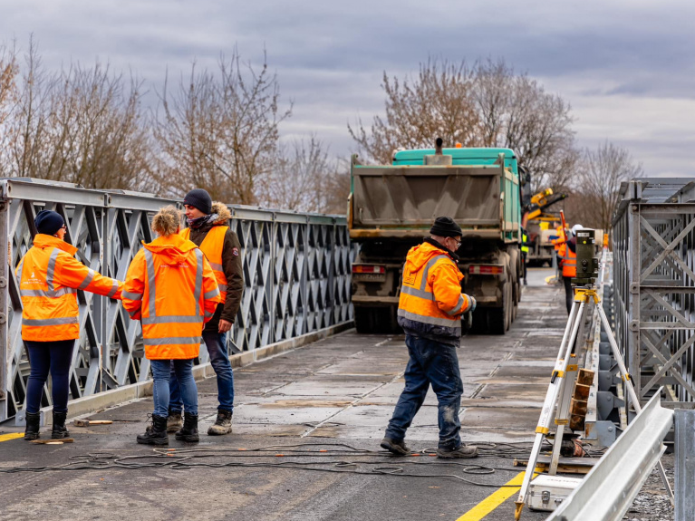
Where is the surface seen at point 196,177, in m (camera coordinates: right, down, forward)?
(-4.53, -2.49, 30.61)

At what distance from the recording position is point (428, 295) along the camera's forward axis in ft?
25.1

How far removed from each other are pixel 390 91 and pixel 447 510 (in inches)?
1598

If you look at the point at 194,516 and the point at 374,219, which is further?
the point at 374,219

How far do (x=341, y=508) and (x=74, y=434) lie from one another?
11.2 feet

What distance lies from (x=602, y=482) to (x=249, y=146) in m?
27.5

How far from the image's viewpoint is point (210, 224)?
8.82 m

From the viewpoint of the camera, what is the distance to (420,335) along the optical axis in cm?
770

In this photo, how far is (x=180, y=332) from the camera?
8.12 m

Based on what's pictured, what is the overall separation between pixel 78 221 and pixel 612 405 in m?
5.27

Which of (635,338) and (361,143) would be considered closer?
(635,338)

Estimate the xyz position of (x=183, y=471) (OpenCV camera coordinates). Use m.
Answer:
(-1.16, 1.50, 7.27)

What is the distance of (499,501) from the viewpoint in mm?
6420

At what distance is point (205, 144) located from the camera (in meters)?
30.6

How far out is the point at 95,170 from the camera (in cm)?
2924

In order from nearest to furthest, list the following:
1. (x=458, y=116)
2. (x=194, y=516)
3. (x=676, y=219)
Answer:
(x=194, y=516), (x=676, y=219), (x=458, y=116)

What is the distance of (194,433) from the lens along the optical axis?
8305 millimetres

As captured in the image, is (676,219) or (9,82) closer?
(676,219)

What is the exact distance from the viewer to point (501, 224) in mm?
16777

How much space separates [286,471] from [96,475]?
4.33 ft

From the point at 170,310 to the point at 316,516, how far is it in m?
2.62

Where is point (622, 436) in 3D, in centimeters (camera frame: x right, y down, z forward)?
(120, 76, 445)

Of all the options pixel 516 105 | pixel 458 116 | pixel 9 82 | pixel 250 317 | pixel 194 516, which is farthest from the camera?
pixel 516 105
